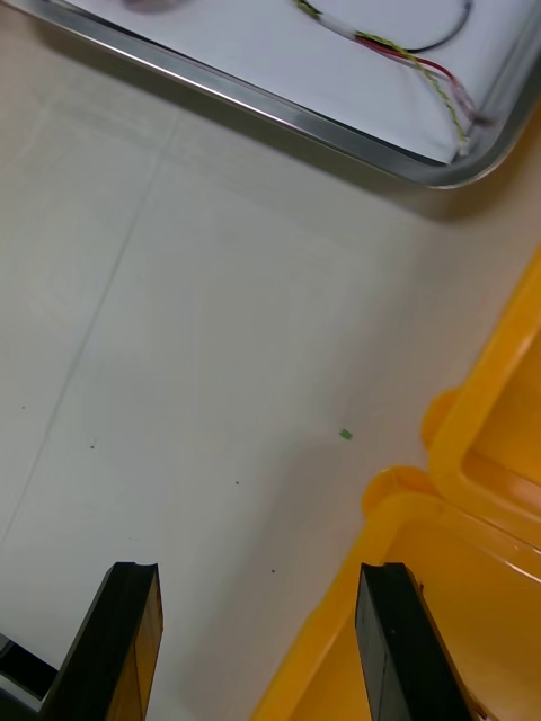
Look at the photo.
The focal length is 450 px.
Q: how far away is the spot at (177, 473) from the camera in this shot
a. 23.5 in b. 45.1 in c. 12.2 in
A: c. 12.2 in
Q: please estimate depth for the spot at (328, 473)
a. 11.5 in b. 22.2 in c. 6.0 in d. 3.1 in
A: a. 11.5 in
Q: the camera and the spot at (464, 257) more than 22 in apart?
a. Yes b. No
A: b. No
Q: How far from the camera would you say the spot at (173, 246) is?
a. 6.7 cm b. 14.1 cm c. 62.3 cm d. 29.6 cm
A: d. 29.6 cm
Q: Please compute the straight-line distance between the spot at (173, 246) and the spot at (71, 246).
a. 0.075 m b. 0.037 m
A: a. 0.075 m
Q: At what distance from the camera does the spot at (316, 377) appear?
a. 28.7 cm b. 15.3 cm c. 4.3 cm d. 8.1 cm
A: a. 28.7 cm
